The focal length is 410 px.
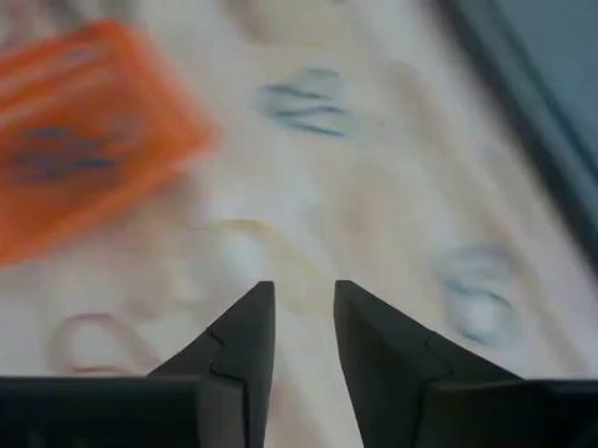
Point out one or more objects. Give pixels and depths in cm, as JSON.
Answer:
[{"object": "bin", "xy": [41, 131], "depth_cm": 28.0}]

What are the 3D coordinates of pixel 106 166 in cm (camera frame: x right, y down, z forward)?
(-14.4, -4.3, 29.0)

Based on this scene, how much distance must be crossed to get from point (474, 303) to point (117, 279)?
0.30 meters

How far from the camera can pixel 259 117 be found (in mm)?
349

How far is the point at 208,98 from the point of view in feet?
1.10

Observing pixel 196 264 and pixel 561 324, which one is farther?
pixel 561 324

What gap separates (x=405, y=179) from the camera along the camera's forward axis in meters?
0.38

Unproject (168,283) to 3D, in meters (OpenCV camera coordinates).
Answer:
(-0.095, 0.043, 0.288)

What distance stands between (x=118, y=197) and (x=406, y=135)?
0.883 feet

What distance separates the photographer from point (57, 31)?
12.10 inches

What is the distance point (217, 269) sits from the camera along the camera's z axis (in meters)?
0.30

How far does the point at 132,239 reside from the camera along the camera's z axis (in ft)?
0.94

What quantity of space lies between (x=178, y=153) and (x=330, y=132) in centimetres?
15.9

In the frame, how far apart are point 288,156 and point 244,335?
28.7 cm

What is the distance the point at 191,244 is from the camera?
0.986ft

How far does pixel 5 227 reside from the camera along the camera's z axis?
0.26 metres

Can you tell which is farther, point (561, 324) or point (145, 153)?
point (561, 324)

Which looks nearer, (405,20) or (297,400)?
(297,400)
